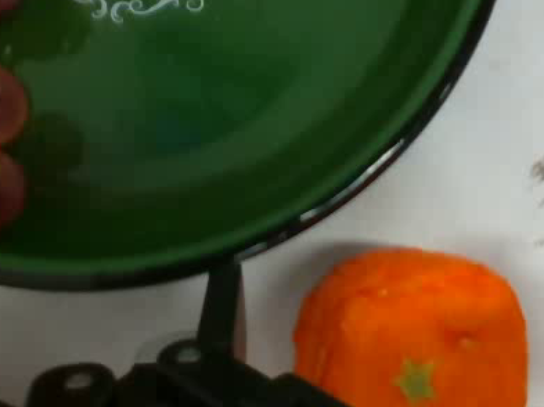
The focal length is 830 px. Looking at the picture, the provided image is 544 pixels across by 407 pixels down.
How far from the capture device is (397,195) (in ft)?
0.756

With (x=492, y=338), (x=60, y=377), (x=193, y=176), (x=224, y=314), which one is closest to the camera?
(x=60, y=377)

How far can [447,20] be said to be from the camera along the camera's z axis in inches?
8.43

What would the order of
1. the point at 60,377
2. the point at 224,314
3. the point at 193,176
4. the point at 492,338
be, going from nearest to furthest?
the point at 60,377 < the point at 224,314 < the point at 492,338 < the point at 193,176

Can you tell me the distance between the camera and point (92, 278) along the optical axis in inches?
7.82

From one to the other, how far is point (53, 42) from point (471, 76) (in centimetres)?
11.7

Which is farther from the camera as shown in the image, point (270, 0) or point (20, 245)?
point (270, 0)

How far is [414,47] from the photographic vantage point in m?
0.220

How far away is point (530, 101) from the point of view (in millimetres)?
234

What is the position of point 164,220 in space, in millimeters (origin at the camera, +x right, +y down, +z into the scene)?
(-28, 4, 216)

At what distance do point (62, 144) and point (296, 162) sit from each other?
6.4 cm

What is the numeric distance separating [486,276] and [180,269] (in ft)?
0.234

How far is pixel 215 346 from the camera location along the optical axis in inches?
5.48

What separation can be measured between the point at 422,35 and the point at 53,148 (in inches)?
4.07

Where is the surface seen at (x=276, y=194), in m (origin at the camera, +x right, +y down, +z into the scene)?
(0.001, -0.002, 0.213)

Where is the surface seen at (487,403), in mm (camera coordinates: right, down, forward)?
(46, 43, 180)

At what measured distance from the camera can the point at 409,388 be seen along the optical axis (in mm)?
180

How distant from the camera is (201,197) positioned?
22.2 cm

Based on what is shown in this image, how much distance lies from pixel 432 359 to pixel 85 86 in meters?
0.119

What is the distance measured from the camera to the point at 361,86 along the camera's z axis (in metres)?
0.226

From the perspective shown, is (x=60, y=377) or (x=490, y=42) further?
(x=490, y=42)

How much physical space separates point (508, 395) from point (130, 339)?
0.100 metres

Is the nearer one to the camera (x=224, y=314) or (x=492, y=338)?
(x=224, y=314)
